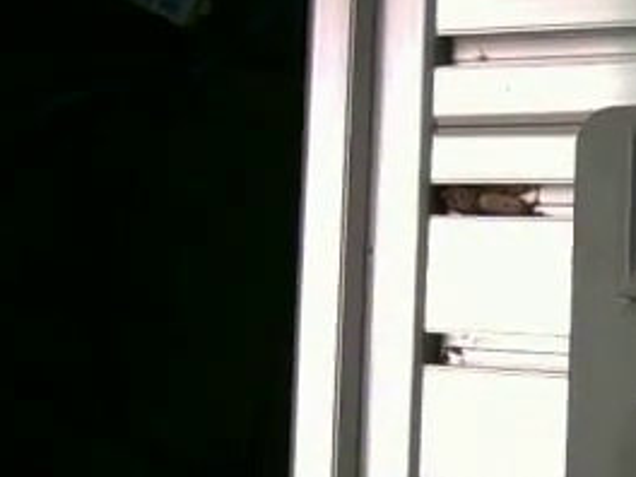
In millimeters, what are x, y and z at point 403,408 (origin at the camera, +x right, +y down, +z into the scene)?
(20, 40, 221)

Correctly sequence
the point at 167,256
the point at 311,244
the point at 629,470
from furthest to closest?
the point at 167,256 > the point at 311,244 > the point at 629,470

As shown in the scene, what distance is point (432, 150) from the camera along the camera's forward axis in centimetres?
22.8

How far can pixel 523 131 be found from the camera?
0.722 feet

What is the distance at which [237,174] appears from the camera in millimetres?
1192

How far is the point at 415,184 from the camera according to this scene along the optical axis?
0.225 m

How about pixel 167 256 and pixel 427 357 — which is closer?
pixel 427 357

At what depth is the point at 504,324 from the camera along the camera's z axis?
220 mm

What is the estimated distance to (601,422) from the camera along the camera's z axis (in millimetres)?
200

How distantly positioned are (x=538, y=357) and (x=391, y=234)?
4.5 cm

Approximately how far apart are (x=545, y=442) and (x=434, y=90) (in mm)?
86

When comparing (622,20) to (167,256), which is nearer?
(622,20)

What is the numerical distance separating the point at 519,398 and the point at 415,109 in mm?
72

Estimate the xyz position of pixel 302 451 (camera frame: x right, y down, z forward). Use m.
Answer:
(-0.003, 0.052, 0.232)

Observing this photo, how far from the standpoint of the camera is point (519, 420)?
0.214 m

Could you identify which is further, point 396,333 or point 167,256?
point 167,256

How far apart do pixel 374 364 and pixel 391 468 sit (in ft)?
0.081

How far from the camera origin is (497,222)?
0.221 m

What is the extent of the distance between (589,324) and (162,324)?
105.5 centimetres

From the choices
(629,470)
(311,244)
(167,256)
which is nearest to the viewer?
(629,470)

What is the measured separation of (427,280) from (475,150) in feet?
0.108

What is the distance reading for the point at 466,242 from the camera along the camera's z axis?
22.4 centimetres

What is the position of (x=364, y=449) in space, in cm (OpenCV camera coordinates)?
(1.1, 5.0, 22.6)
